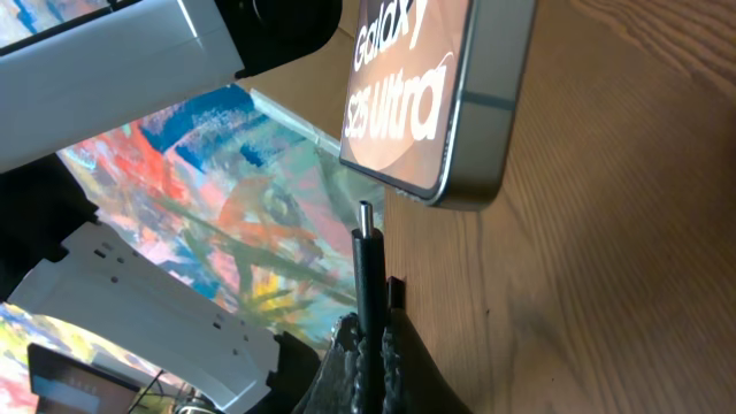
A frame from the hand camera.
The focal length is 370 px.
The Euclidean distance from the surface at (422, 335) to the phone at pixel (428, 89) measures 43 cm.
Looking through the camera, the charger at pixel (366, 263) is about 8 cm away.
The camera's distance to the surface at (422, 335) comes out to 45 cm.
The depth of the surface at (699, 61) is 31 cm.
Of the pair the surface at (631, 171) and the phone at pixel (428, 89), the one farther out is the surface at (631, 171).
From where the picture was taken, the surface at (697, 243) is about 24 cm away.
